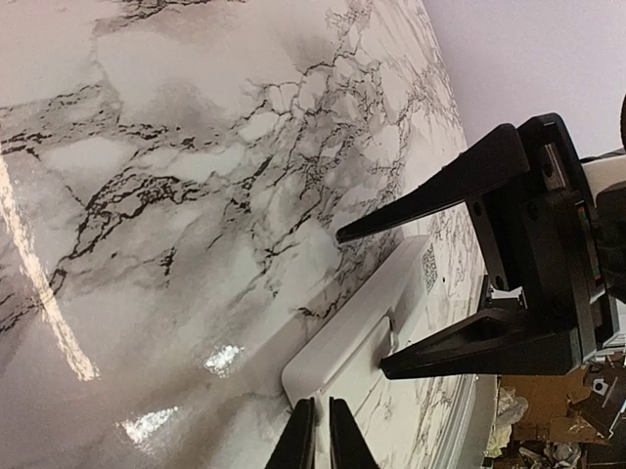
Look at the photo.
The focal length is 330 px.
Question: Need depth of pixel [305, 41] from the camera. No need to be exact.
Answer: 150mm

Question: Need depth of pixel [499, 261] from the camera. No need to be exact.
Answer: 146mm

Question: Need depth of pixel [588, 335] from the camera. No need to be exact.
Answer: 96mm

